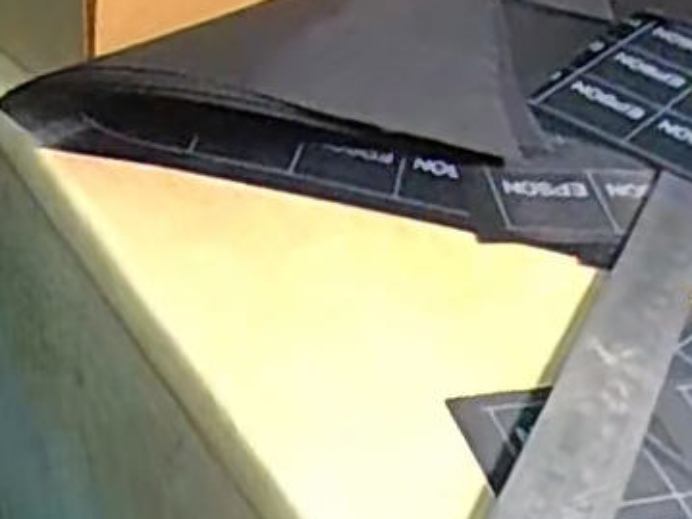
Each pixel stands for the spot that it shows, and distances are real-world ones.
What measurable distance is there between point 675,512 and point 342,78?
198mm

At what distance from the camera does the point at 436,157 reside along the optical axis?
0.46m

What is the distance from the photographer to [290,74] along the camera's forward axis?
436mm

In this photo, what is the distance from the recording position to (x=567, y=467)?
0.34m

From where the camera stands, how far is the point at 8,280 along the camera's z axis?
73.5cm

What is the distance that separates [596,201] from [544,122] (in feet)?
0.17

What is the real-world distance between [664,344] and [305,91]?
0.504ft

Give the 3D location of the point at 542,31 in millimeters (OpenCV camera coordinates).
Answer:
(85, -100, 523)

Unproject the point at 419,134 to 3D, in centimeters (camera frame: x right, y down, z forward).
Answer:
(2.8, -4.8, 45.4)

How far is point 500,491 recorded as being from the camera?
33.2 cm

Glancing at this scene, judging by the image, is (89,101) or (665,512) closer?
(665,512)

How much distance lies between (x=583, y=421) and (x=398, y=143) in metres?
0.14

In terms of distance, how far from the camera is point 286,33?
0.46 meters

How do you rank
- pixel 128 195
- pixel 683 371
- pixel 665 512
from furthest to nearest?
1. pixel 128 195
2. pixel 683 371
3. pixel 665 512

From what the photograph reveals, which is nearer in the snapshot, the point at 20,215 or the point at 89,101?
the point at 89,101

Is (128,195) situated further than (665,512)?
Yes

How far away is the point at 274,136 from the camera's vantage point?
441 millimetres

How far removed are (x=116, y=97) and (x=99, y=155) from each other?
0.03 m

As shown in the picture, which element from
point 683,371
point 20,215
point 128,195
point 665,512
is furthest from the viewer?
point 20,215

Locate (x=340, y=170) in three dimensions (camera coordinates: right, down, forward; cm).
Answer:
(-0.3, -3.5, 45.4)

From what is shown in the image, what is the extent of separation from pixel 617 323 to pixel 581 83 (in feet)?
0.52

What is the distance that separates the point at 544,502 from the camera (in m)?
0.33

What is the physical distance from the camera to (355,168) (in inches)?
17.93
